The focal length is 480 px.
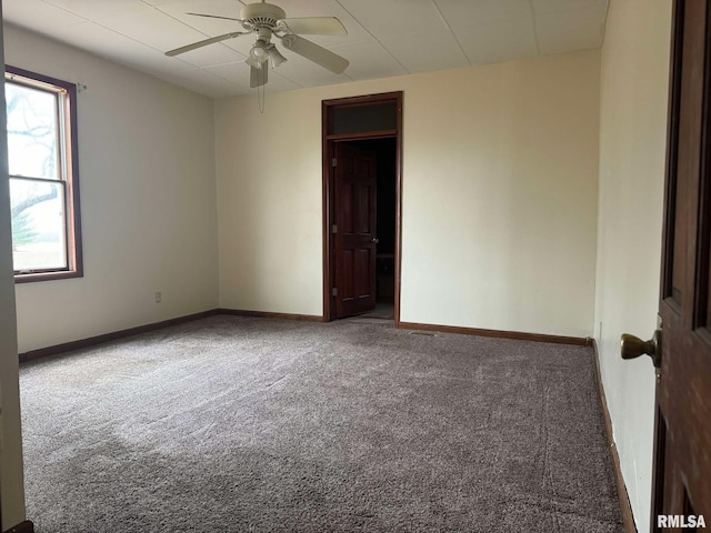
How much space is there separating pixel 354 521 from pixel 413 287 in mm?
3539

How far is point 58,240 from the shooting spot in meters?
4.26

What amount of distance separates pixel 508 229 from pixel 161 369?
3418mm

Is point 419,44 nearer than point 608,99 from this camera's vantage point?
No

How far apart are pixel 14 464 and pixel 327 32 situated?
2750mm

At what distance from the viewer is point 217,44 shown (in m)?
4.20

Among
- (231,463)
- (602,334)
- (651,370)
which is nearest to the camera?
(651,370)

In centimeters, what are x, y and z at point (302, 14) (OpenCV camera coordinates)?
(-40, -193, 364)

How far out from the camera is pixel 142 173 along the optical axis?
505 cm

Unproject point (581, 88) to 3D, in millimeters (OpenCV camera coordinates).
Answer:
(2086, -1646, 4387)

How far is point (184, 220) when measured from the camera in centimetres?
566

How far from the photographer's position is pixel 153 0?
3381mm

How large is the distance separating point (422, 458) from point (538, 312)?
9.36 ft

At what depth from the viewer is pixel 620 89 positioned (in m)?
2.49

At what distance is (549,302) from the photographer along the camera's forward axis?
4.62 m

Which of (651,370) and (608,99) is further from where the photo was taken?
(608,99)

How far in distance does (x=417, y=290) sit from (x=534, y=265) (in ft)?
4.04

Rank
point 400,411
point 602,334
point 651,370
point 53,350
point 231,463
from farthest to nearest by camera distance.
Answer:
point 53,350, point 602,334, point 400,411, point 231,463, point 651,370

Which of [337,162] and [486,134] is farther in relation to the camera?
[337,162]

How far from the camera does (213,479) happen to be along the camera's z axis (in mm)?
2090

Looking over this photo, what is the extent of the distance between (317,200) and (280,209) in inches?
20.0

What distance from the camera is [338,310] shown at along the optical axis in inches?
228

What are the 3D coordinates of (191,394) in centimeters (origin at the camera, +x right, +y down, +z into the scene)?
(-110, 86, 318)
